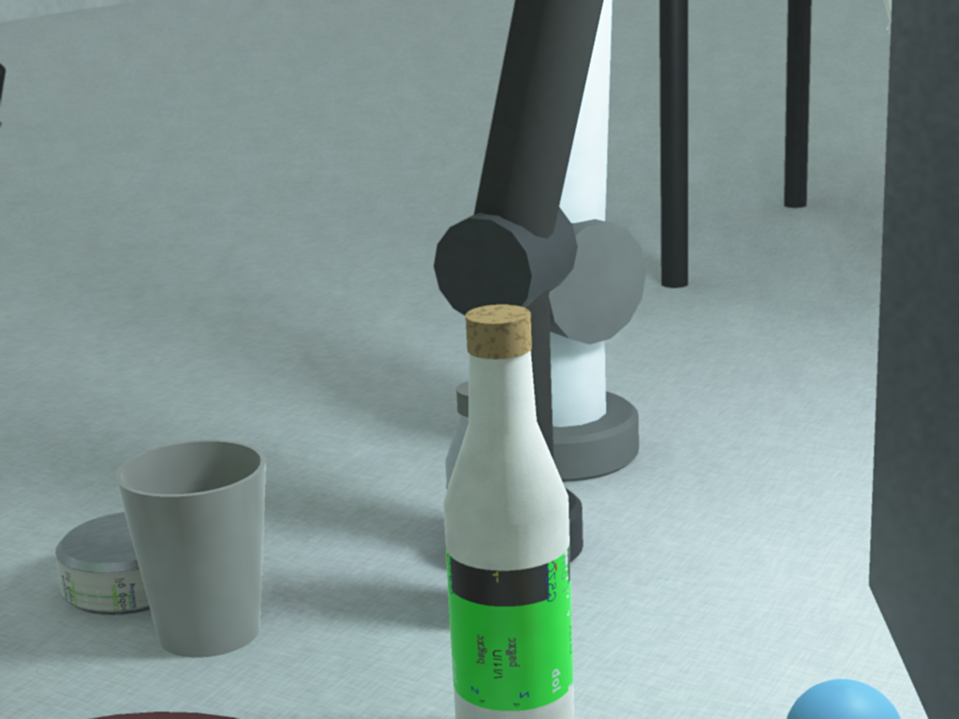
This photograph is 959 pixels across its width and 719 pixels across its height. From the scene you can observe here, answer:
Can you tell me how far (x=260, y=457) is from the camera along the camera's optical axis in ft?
2.927

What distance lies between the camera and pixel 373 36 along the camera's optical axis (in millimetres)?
3811

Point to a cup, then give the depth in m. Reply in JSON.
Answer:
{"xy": [199, 541], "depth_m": 0.856}

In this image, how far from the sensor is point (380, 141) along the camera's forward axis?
7.990 ft

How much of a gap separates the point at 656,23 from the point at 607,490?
9.494ft

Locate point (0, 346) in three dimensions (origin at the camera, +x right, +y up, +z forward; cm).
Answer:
(-46.0, 1.2, 148.2)

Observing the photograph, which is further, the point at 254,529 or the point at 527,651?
the point at 254,529

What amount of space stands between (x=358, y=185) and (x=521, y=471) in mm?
1450

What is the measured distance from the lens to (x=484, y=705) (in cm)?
74.7

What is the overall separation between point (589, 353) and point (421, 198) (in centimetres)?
96.0

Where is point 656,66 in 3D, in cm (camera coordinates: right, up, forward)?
(35.6, 59.2, 310.9)

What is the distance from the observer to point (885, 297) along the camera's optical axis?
2.005 feet

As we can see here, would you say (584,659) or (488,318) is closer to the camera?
(488,318)

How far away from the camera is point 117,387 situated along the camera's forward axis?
1353 mm

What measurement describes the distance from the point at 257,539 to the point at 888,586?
39.3cm

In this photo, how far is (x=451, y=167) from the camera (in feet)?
7.277

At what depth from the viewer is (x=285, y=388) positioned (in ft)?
4.367

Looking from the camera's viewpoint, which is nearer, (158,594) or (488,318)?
(488,318)
